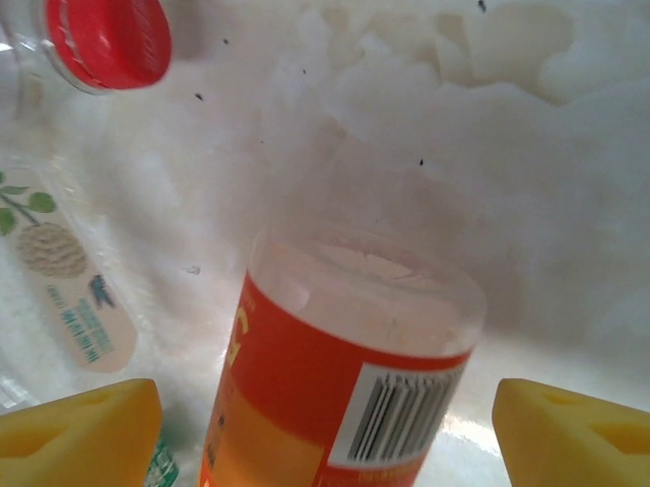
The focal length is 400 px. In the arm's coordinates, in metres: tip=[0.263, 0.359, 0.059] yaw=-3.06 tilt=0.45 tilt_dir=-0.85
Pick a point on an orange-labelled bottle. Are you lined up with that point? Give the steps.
Orange-labelled bottle: at (345, 376)
Where the gripper would land: (327, 398)
Offset right in the picture ≈ 0.008 m
Offset up in the picture ≈ 0.012 m
Picture right, in the arm's axes = (cos(yaw), sin(yaw)) = (cos(-3.06), sin(-3.06)) = (-0.997, -0.082)
Picture up, in the arm's axes = (-sin(yaw), cos(yaw)) = (0.082, -0.997)
Move = offset right · picture right + offset up · picture up = 0.008 · (-0.997, -0.082) + 0.012 · (0.082, -0.997) = (-0.007, -0.013) m
New position = tip + move = (0.263, 0.359) + (-0.007, -0.013) = (0.256, 0.346) m
Distance to move = √((-0.007)² + (-0.013)²) = 0.015 m
Lined up (within 0.02 m)? 0.015 < 0.02, so yes
